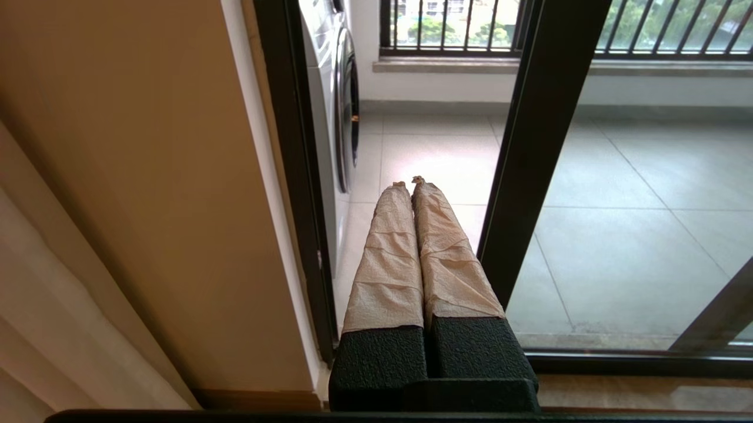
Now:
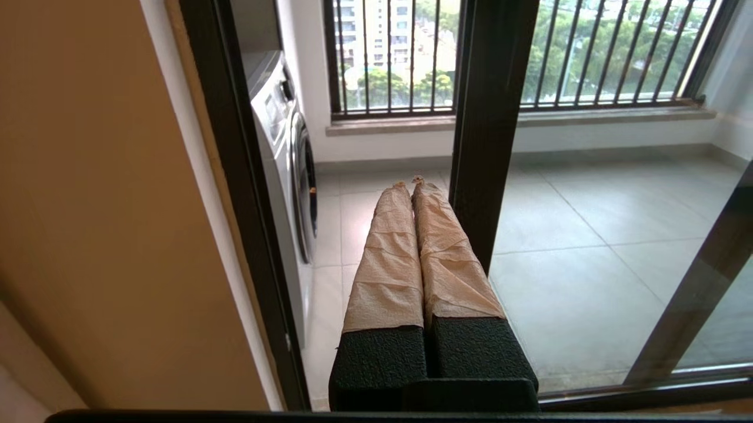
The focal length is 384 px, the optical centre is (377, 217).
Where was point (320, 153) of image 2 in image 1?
[365, 90]
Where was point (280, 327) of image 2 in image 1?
[313, 242]
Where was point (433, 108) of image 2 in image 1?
[489, 48]
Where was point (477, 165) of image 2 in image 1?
[551, 66]
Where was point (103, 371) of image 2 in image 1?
[140, 265]
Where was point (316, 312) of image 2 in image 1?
[350, 246]
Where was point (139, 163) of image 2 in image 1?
[172, 28]
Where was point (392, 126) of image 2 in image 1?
[443, 65]
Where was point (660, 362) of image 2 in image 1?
[715, 333]
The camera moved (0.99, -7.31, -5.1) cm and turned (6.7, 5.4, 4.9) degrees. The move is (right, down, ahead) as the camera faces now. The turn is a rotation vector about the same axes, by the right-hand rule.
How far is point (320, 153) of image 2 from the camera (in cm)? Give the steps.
Match in image 1: (365, 90)
Lens distortion: small
With the camera's turn undone = (365, 90) rotated by (-6.7, -5.4, -4.9) degrees = (321, 140)
Disparity in y = 140 − 153 = -13 px
Pixels from centre = 140 − 217 = -77 px
Depth = (focal length × move down − pixels from centre × move ahead) ÷ disparity = (384 × (-7.31) − (-77) × (-5.1)) ÷ (-13) = (-2807.04 − 392.7) ÷ (-13) = -3199.74 ÷ (-13) = 246.1 cm
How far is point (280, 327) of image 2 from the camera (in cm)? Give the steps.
Match in image 1: (313, 242)
Lens distortion: small
With the camera's turn undone = (313, 242) rotated by (-6.7, -5.4, -4.9) degrees = (278, 296)
Disparity in y = 296 − 327 = -31 px
Pixels from centre = 296 − 217 = 79 px
Depth = (focal length × move down − pixels from centre × move ahead) ÷ disparity = (384 × (-7.31) − 79 × (-5.1)) ÷ (-31) = (-2807.04 − (-402.9)) ÷ (-31) = -2404.14 ÷ (-31) = 77.6 cm
